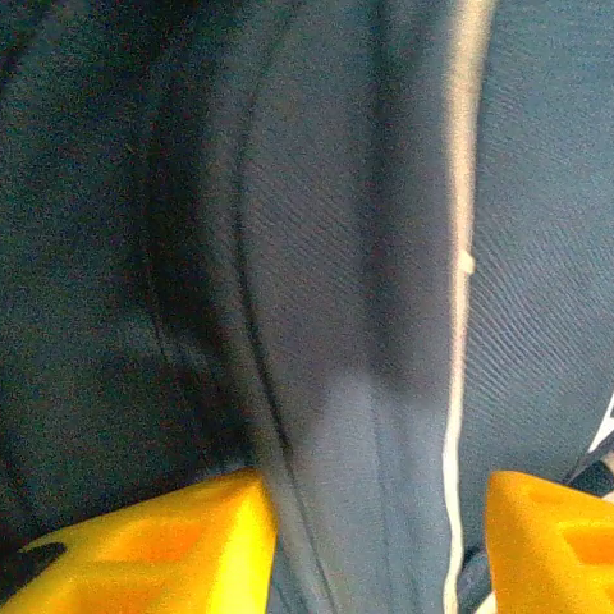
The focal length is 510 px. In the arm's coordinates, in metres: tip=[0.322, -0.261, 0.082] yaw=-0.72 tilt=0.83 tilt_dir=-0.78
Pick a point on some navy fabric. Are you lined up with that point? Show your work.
Navy fabric: at (360, 320)
Where the gripper would land if it went straight down: (362, 481)
Error right in the image ≈ 0.003 m
Error up in the image ≈ 0.033 m
Image right, in the arm's axes = (cos(yaw), sin(yaw)) = (cos(-0.72), sin(-0.72)) = (0.752, -0.659)
Image up, in the arm's axes = (-sin(yaw), cos(yaw)) = (0.659, 0.752)
Move = error right · image right + error up · image up = 0.003 · (0.752, -0.659) + 0.033 · (0.659, 0.752) = (0.024, 0.023) m
Target = tip + move = (0.322, -0.261) + (0.024, 0.023) = (0.346, -0.238) m
Distance to move = √(0.024² + 0.023²) = 0.033 m
Lined up (within 0.02 m)? 0.033 ≥ 0.02, so no
